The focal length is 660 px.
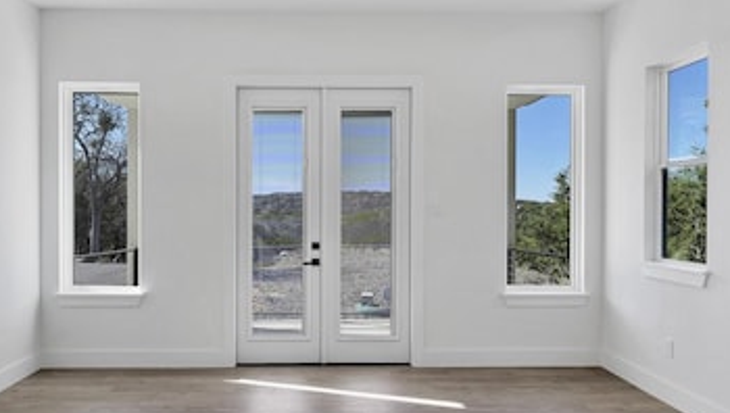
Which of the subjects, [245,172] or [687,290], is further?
[245,172]

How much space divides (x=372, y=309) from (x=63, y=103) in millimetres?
2828

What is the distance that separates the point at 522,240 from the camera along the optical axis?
17.3 feet

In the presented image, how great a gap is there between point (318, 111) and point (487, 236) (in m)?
1.60

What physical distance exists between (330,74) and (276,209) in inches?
43.8

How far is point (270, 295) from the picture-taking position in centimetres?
509

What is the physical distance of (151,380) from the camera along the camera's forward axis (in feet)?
14.9

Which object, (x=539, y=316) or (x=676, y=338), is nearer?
(x=676, y=338)

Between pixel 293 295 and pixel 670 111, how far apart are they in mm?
2929

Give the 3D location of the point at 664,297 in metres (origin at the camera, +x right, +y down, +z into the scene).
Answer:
(1.85, 0.56, 4.28)

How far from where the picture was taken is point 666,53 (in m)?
4.25

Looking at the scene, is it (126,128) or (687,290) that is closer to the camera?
(687,290)

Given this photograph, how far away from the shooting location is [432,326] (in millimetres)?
5090

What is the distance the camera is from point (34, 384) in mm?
4394

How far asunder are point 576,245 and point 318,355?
2158 millimetres

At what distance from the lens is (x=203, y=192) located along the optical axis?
4911 millimetres

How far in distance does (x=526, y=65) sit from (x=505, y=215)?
1.15 m

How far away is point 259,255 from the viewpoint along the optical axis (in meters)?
5.06

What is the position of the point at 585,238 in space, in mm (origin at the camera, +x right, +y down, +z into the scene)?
(1653, 239, 5151)

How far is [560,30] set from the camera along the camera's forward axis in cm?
510

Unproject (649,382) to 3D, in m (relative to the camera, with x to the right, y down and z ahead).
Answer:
(1.81, 1.13, 4.42)
